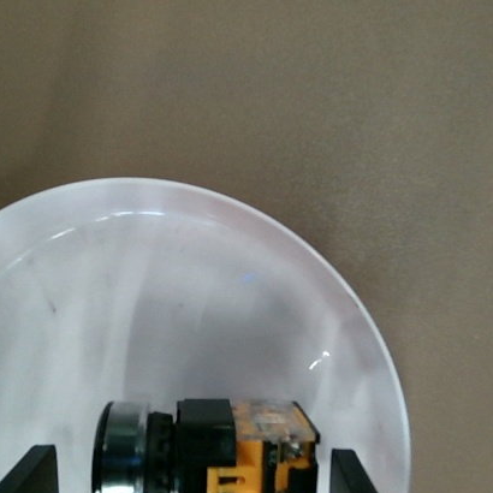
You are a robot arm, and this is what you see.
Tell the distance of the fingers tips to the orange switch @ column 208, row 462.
2.9 cm
